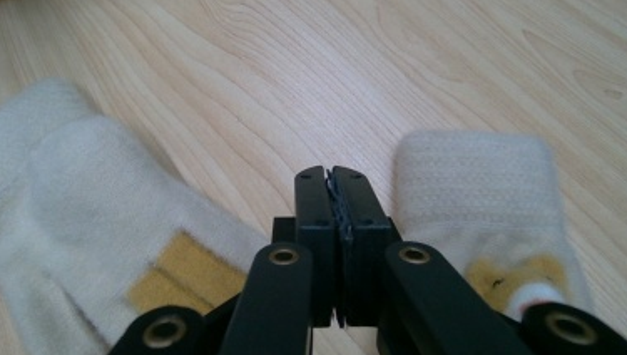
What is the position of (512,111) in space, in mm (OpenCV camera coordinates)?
(113, -38, 210)

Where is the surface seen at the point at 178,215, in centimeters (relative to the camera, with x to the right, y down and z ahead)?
(-6.5, 1.8, 17.2)

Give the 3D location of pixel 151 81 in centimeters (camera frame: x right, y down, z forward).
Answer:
(-9.9, -5.9, 21.6)

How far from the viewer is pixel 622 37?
0.761 ft

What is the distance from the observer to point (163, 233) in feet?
0.55

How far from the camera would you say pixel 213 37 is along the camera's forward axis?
0.23 metres

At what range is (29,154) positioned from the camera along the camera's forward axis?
0.563ft

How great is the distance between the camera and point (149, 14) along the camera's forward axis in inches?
9.46

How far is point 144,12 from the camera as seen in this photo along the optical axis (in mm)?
241

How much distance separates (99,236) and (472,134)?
18.4 cm

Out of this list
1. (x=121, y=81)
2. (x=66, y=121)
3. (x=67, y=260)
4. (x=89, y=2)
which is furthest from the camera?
(x=89, y=2)

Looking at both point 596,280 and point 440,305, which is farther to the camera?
point 596,280

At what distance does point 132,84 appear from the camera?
0.705ft

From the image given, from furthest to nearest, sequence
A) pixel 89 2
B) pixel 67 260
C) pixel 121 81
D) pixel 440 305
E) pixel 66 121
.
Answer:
1. pixel 89 2
2. pixel 121 81
3. pixel 66 121
4. pixel 67 260
5. pixel 440 305

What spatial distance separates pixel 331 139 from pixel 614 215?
145mm

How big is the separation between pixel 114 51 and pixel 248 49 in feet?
0.28

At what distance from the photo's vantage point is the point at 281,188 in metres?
0.19

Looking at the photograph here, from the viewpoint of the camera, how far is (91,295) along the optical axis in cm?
15.6

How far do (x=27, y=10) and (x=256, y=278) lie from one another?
11.55 inches

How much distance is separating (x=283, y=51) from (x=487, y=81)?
0.408ft

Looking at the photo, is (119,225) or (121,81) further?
(121,81)

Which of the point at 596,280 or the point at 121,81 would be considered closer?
the point at 596,280

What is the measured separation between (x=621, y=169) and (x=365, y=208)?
18.6 cm
